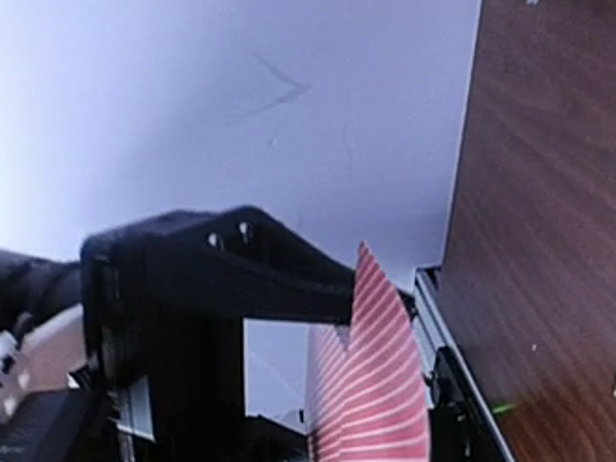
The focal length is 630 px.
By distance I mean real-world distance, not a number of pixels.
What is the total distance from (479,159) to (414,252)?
0.610 ft

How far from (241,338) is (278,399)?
1.763ft

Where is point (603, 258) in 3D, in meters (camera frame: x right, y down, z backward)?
(0.169, 0.016, -0.334)

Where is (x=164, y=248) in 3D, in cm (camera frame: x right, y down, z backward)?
(-4.3, 0.5, -18.5)

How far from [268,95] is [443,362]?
30.8cm

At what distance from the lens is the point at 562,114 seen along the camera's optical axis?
377 mm

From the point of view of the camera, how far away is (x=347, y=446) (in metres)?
0.16

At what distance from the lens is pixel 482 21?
50.5cm

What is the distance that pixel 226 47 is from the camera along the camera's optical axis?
56.6cm

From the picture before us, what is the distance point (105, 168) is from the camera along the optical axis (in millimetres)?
610

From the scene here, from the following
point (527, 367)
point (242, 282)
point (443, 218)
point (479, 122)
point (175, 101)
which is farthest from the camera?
point (443, 218)

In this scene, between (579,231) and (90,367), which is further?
(579,231)

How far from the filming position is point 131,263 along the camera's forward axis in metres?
0.19

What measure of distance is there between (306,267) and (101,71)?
43.0cm

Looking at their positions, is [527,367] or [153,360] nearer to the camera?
[153,360]

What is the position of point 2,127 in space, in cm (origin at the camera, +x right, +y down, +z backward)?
(-30.8, -10.0, -57.9)

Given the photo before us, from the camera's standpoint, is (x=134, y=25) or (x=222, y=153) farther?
(x=222, y=153)

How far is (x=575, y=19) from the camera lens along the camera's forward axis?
353 millimetres

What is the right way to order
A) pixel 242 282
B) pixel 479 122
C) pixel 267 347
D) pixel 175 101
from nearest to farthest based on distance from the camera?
pixel 242 282 < pixel 479 122 < pixel 175 101 < pixel 267 347

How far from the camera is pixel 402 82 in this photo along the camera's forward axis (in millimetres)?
592

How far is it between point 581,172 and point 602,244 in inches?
1.92

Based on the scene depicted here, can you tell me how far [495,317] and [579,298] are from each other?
13.4cm

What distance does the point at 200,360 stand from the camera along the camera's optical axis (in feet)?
0.74
